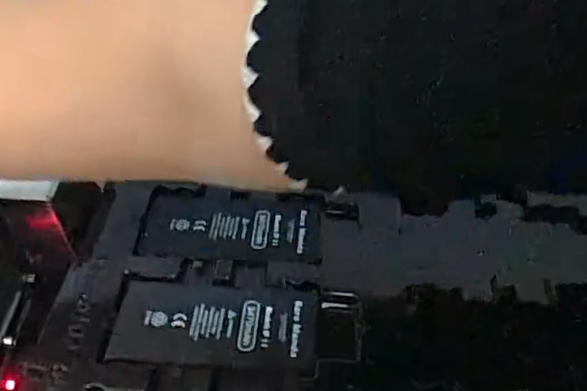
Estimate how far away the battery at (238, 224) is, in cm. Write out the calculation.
Endpoints: (141, 222), (318, 234)
True span ~ 10.1 cm
Span in pixels = sqrt((318 - 141)**2 + (234 - 222)**2) = 177 px
Focal length ~ 580 px
Depth = focal length * true span / span in pixels = 580 * 10.1 / 177 = 33.1 cm
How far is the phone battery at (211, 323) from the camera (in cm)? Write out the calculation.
Endpoints: (115, 320), (315, 331)
True span ~ 10.0 cm
Span in pixels = sqrt((315 - 115)**2 + (331 - 320)**2) = 200 px
Depth = focal length * true span / span in pixels = 580 * 10.0 / 200 = 29.0 cm
